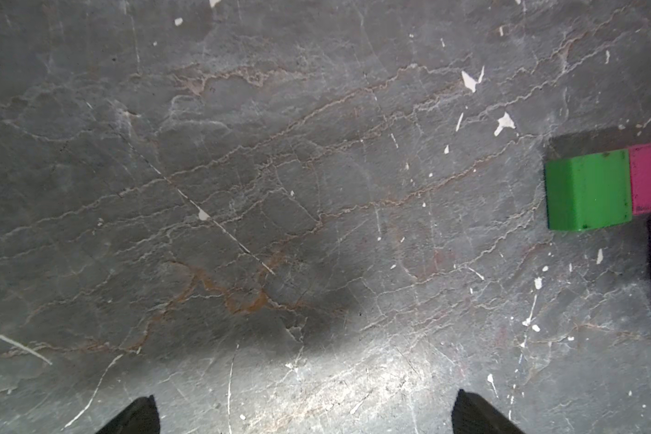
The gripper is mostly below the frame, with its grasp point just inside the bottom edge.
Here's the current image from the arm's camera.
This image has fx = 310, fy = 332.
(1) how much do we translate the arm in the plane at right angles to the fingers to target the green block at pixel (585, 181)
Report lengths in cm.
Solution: right 12.0, up 5.0
